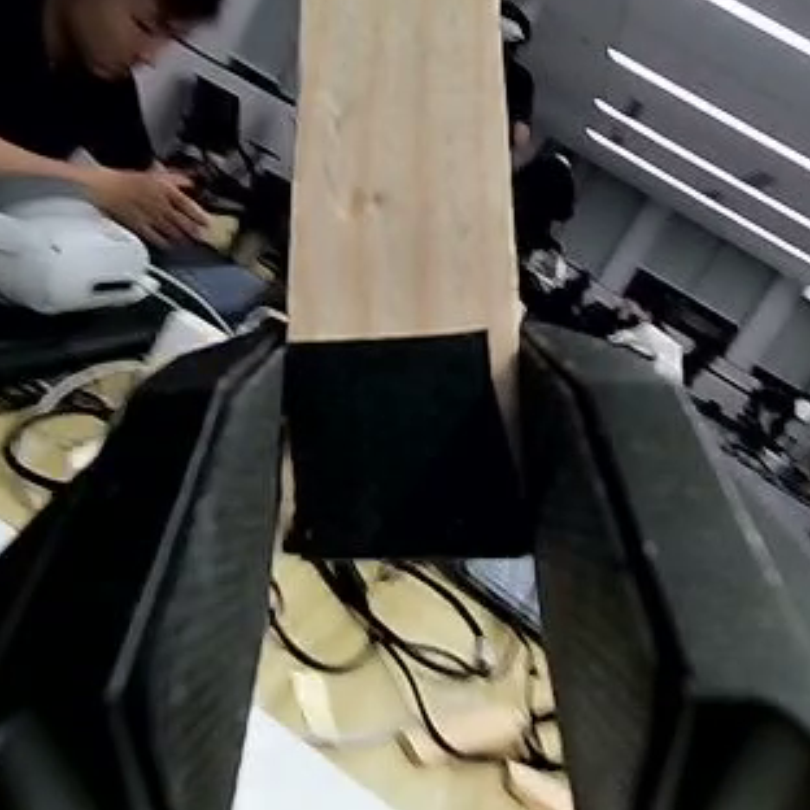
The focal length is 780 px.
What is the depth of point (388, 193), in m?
0.104
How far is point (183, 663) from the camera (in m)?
0.060
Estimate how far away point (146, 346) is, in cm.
78.4
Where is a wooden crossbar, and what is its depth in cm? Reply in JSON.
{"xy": [401, 16], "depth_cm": 11.3}
